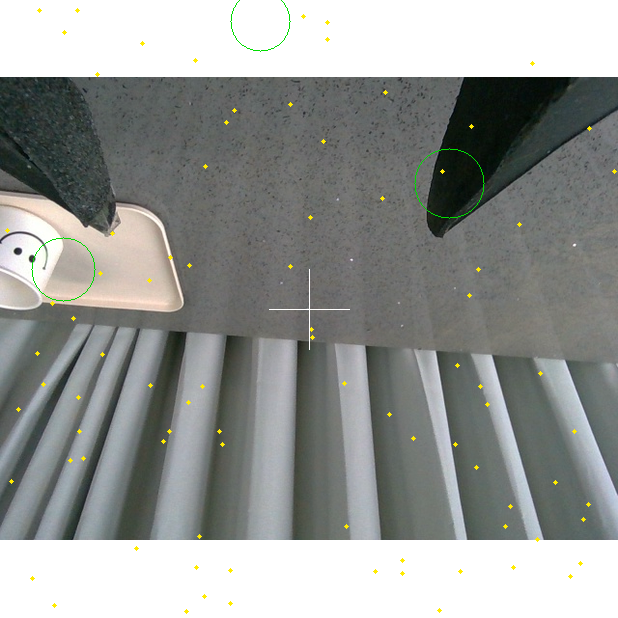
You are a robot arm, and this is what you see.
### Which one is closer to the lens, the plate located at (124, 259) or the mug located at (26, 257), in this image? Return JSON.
{"value": "mug"}

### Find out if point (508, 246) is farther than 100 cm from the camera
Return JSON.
{"value": false}

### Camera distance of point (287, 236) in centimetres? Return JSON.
{"value_cm": 45.9}

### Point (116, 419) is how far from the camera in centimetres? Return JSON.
{"value_cm": 57.7}

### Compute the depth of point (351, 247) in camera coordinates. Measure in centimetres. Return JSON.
{"value_cm": 47.5}

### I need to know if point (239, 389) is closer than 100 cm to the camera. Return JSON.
{"value": true}

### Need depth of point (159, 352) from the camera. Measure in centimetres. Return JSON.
{"value_cm": 67.5}

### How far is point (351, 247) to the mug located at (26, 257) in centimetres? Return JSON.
{"value_cm": 36.0}

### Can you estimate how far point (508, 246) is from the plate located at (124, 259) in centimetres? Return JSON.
{"value_cm": 48.9}

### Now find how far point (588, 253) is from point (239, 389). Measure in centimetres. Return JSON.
{"value_cm": 54.9}

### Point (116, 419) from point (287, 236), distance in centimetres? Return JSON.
{"value_cm": 38.7}

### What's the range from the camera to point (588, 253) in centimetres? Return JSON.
{"value_cm": 48.2}

